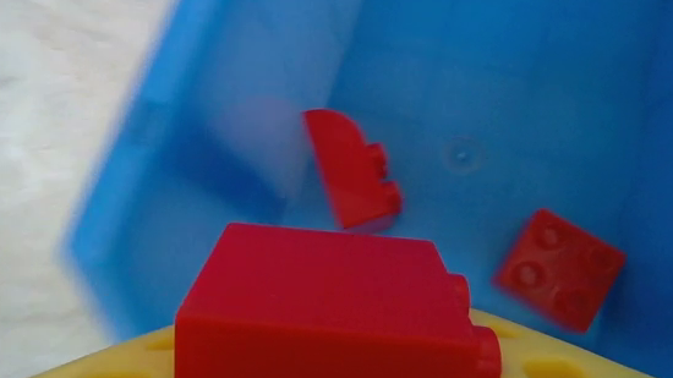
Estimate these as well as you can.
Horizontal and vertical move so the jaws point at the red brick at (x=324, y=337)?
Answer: 0.001 meters to the left, 0.030 meters up
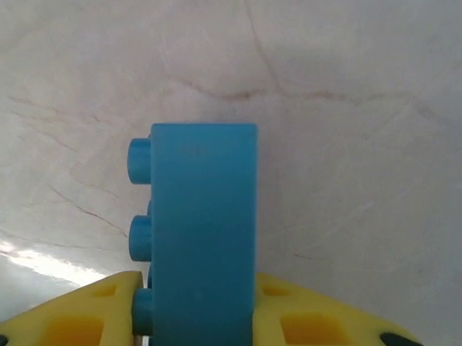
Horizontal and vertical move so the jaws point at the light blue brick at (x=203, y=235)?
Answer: 0.002 meters to the right, 0.027 meters up
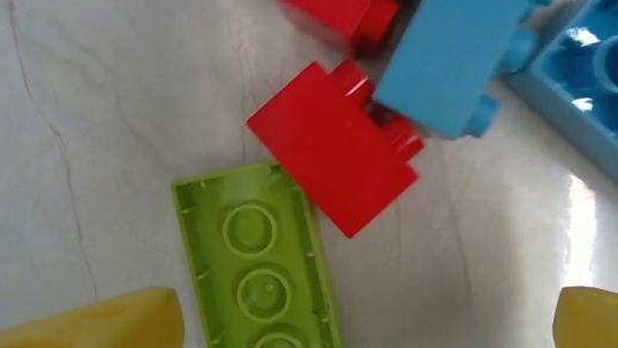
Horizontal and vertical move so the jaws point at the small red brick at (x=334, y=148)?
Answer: 0.007 meters to the left, 0.030 meters up
